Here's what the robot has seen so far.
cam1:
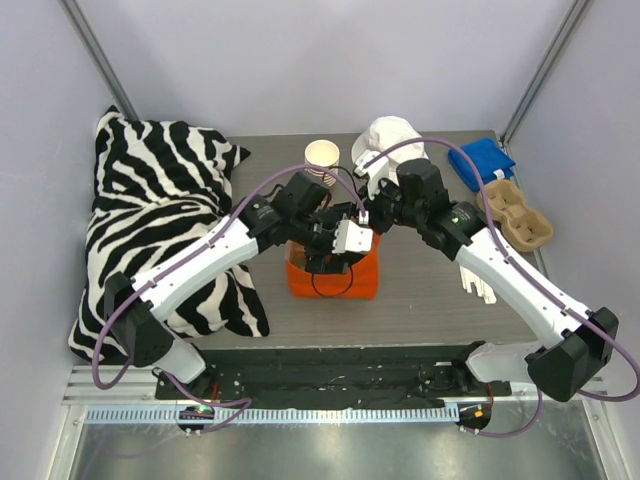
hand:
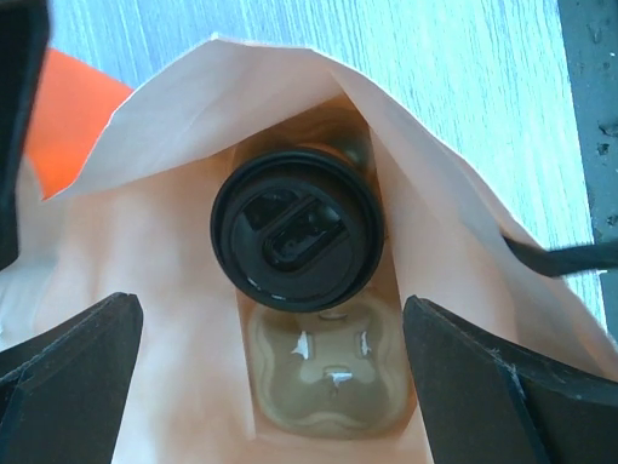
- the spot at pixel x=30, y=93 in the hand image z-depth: 84 mm.
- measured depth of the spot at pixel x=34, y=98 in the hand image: 86 mm.
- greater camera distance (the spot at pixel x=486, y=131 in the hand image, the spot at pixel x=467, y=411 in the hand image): The spot at pixel x=486, y=131 in the hand image.
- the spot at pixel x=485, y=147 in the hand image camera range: 323 mm.
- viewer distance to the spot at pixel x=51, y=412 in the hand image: 87 mm.
